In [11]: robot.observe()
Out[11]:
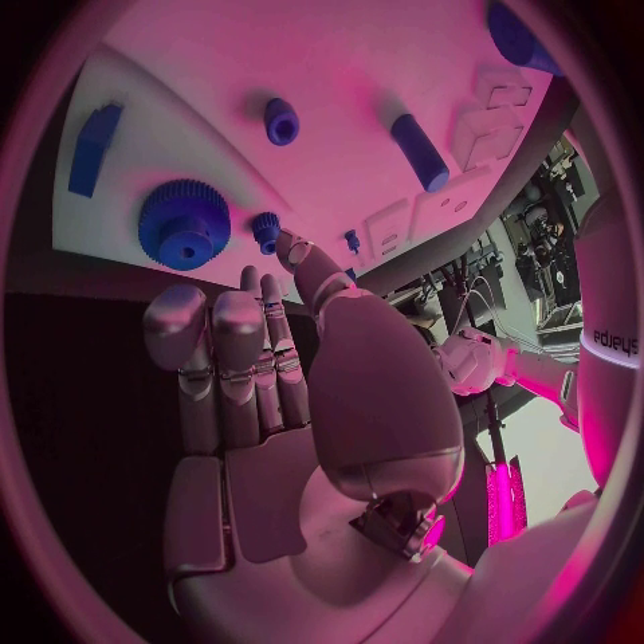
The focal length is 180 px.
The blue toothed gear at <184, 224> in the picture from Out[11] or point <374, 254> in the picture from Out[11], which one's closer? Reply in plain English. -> In the comparison between point <374, 254> in the picture from Out[11] and the blue toothed gear at <184, 224> in the picture from Out[11], the closer to the camera is the blue toothed gear at <184, 224> in the picture from Out[11].
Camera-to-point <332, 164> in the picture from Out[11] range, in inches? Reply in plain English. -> The depth of point <332, 164> in the picture from Out[11] is 3.7 inches.
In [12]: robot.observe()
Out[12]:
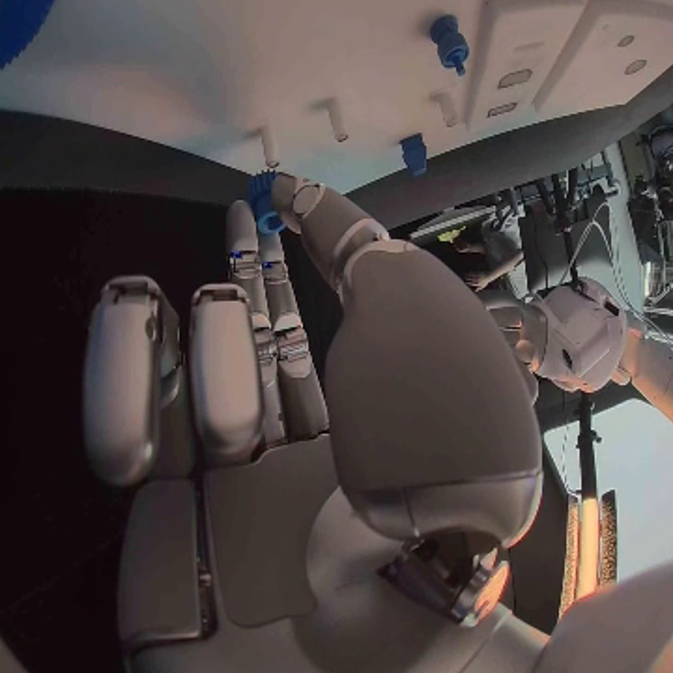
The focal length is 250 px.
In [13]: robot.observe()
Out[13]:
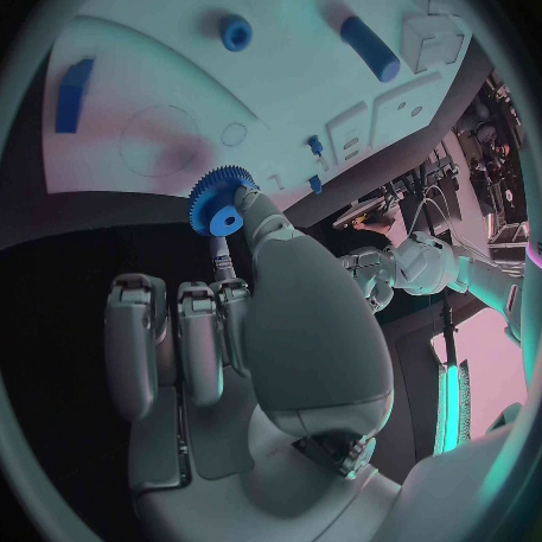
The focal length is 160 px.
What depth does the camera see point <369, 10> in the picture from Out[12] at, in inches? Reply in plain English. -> The z-distance from the camera to point <369, 10> in the picture from Out[12] is 2.4 inches.
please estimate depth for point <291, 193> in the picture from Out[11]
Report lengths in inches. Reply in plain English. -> The camera sees point <291, 193> in the picture from Out[11] at a depth of 4.1 inches.
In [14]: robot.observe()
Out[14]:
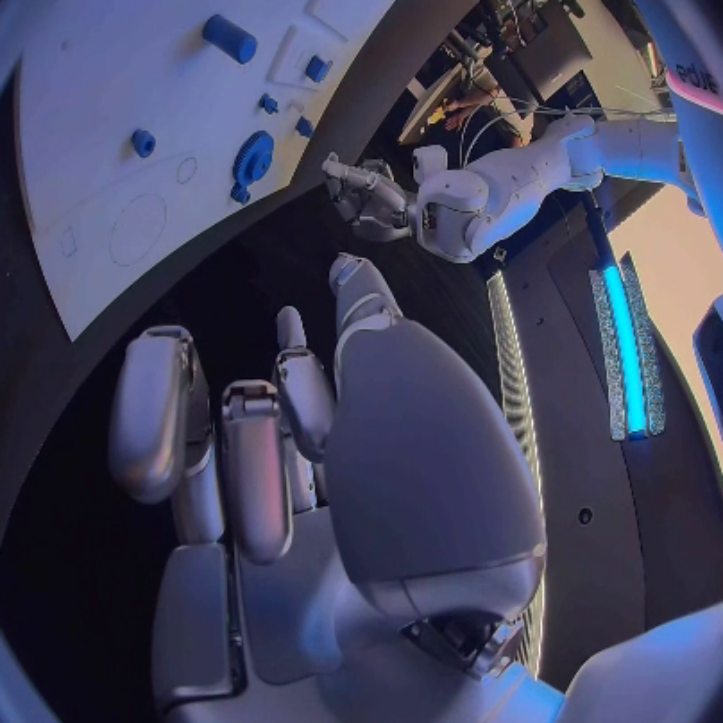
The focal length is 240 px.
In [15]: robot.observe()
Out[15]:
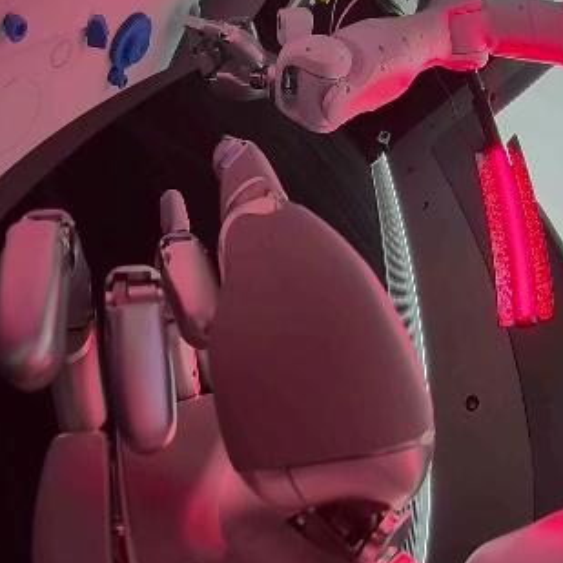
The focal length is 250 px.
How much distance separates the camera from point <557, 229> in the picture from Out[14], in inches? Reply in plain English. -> Measured from the camera, point <557, 229> in the picture from Out[14] is 76.2 inches away.
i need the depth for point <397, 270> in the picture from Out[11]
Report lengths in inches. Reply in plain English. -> Seen from the camera, point <397, 270> in the picture from Out[11] lies at a depth of 16.8 inches.
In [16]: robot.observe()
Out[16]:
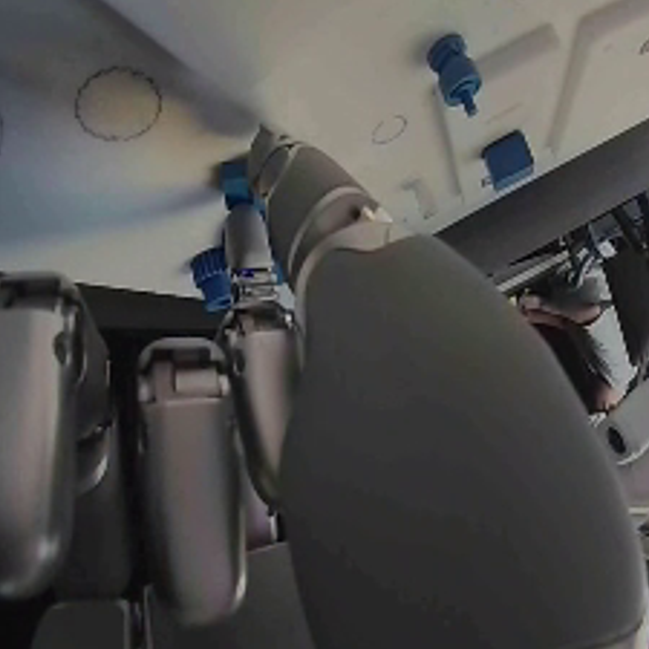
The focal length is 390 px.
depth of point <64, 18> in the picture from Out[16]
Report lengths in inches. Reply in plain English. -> Point <64, 18> in the picture from Out[16] has a depth from the camera of 2.4 inches.
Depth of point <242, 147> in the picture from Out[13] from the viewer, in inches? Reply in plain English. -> From the lens, point <242, 147> in the picture from Out[13] is about 5.5 inches away.
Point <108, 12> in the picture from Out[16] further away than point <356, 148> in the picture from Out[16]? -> No.
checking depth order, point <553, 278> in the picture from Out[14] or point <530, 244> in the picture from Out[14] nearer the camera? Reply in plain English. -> For point <553, 278> in the picture from Out[14] versus point <530, 244> in the picture from Out[14], closer to the camera is point <553, 278> in the picture from Out[14].
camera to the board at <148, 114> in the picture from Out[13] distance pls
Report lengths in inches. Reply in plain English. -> The distance from the camera to the board at <148, 114> in the picture from Out[13] is 2.5 inches.
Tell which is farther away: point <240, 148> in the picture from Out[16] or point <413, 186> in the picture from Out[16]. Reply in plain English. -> Depth comparison of point <240, 148> in the picture from Out[16] and point <413, 186> in the picture from Out[16]: the farther is point <413, 186> in the picture from Out[16].
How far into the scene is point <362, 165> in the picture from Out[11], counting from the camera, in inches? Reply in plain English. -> The distance from the camera to point <362, 165> in the picture from Out[11] is 4.0 inches.
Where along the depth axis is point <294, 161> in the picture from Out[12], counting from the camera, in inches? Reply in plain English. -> The picture puts point <294, 161> in the picture from Out[12] at a depth of 6.6 inches.
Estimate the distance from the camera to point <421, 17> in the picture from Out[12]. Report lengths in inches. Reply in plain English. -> The distance between the lens and point <421, 17> in the picture from Out[12] is 2.6 inches.
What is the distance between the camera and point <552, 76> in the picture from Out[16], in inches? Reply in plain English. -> The distance between the lens and point <552, 76> in the picture from Out[16] is 5.3 inches.
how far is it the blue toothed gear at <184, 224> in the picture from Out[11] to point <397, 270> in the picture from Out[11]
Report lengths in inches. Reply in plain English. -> Going straight from the blue toothed gear at <184, 224> in the picture from Out[11] to point <397, 270> in the picture from Out[11] covers 17.7 inches.
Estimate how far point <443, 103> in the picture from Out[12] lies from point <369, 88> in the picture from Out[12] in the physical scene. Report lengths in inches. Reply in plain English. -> The actual distance between point <369, 88> in the picture from Out[12] and point <443, 103> in the picture from Out[12] is close to 2.2 inches.
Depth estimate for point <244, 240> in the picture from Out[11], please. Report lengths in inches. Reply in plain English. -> The estimated depth of point <244, 240> in the picture from Out[11] from the camera is 5.6 inches.
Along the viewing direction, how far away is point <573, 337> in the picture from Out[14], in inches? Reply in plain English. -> The camera depth at point <573, 337> in the picture from Out[14] is 51.9 inches.
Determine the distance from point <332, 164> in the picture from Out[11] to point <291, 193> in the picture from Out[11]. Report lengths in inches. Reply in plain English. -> Between point <332, 164> in the picture from Out[11] and point <291, 193> in the picture from Out[11], the distance is 1.2 inches.
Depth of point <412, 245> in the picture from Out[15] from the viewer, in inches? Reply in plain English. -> In camera coordinates, point <412, 245> in the picture from Out[15] has a depth of 69.4 inches.
